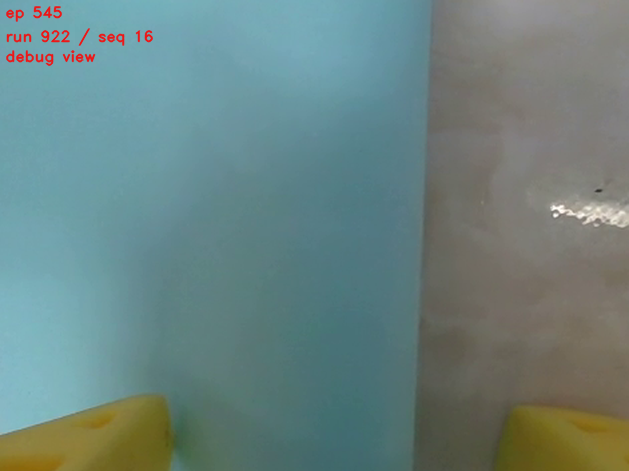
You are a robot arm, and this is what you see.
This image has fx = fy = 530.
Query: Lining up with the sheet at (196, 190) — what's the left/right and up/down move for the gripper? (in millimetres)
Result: Left by 25 mm, then up by 40 mm.
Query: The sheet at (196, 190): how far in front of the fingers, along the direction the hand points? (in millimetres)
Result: 11 mm.
